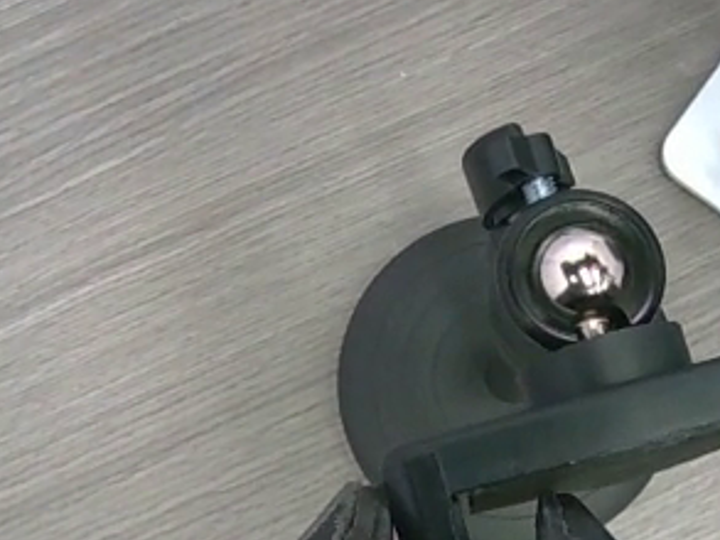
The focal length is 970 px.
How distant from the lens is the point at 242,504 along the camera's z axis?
319mm

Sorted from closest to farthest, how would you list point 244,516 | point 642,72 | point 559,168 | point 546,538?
point 546,538
point 559,168
point 244,516
point 642,72

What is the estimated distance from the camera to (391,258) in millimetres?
333

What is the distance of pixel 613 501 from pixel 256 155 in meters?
0.168

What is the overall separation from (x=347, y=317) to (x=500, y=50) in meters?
0.108

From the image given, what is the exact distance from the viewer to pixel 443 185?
33.7 centimetres

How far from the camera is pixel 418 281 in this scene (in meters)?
0.325

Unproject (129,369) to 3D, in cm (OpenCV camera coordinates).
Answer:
(-7.6, 3.4, 33.3)

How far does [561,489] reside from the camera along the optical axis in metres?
0.144

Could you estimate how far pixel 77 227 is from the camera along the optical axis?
345 millimetres

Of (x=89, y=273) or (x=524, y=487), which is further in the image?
(x=89, y=273)

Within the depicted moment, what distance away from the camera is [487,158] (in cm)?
18.0

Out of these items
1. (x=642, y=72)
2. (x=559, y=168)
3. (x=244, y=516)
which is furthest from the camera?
(x=642, y=72)

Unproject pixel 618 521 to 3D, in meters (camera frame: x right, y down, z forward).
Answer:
(0.086, 0.083, 0.307)

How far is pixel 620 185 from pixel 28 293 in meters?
0.204

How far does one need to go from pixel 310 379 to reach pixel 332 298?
0.028m

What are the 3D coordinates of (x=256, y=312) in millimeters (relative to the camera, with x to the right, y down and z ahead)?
(-34, 15, 333)

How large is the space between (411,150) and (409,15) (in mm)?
49

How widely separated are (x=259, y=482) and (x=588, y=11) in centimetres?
20.0

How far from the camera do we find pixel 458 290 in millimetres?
321

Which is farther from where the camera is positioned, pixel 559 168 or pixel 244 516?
pixel 244 516

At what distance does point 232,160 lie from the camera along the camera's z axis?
1.135ft

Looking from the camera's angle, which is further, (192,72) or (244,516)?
(192,72)
